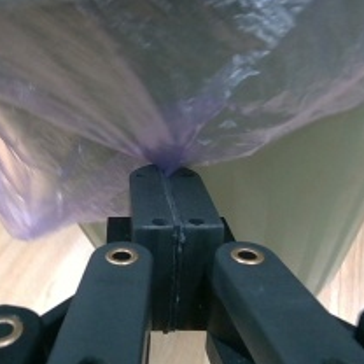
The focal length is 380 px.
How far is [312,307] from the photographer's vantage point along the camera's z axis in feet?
0.210

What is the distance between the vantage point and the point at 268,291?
6.8 centimetres

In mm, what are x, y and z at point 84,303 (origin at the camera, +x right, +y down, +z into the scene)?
(-16, 20, 60)

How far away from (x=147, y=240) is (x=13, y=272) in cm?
21.0

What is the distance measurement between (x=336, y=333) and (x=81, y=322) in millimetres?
38

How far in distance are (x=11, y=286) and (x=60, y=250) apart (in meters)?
0.041

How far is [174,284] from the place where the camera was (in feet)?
0.287

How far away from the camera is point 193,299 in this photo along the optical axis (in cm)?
8.9

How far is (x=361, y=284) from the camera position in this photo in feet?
0.732

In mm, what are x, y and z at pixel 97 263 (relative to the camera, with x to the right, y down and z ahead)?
(-16, 16, 71)

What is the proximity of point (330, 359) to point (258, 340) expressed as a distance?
11 millimetres

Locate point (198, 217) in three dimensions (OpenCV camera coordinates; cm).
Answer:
(0.3, 0.8, 8.8)

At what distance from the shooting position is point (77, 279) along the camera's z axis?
244 mm

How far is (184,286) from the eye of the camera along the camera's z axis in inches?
3.46

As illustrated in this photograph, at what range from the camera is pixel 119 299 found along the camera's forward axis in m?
0.062

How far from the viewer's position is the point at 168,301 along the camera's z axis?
0.291ft

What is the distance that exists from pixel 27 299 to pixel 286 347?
0.730 ft
